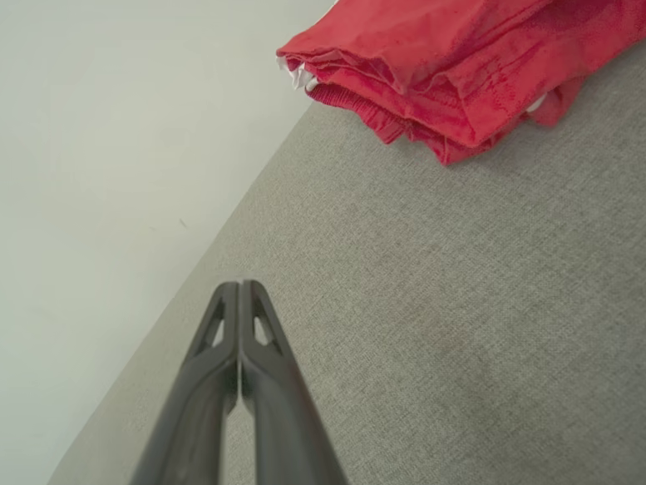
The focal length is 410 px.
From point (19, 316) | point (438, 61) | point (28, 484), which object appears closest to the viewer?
point (438, 61)

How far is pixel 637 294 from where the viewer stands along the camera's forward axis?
0.158m

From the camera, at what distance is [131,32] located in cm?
52.1

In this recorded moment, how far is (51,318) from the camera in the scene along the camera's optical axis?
628mm

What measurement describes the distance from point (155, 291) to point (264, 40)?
0.423 metres

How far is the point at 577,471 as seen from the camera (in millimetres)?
142

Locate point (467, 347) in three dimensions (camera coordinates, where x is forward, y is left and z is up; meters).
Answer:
(0.187, -0.063, -0.046)

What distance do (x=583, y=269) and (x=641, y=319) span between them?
2.7 cm

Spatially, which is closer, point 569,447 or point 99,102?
point 569,447

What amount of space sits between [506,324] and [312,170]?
0.832 feet

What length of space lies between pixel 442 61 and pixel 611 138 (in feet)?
0.255

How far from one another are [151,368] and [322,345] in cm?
27.6

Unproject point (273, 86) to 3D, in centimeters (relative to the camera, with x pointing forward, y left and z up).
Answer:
(60.2, 7.2, 22.3)

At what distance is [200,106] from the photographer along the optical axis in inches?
22.89

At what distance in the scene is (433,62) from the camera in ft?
0.620

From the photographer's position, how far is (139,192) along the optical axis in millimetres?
599

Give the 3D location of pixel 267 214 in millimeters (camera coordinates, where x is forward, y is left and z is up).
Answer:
(430, 59, 30)

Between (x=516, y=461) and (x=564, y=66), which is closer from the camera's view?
(x=516, y=461)

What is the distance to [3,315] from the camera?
23.67 inches

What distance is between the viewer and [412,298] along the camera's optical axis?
21.9cm

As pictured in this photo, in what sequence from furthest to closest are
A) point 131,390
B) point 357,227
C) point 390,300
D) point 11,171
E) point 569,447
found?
point 11,171, point 131,390, point 357,227, point 390,300, point 569,447

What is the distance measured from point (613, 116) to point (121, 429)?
47.5cm

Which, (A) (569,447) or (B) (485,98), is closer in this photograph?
(A) (569,447)
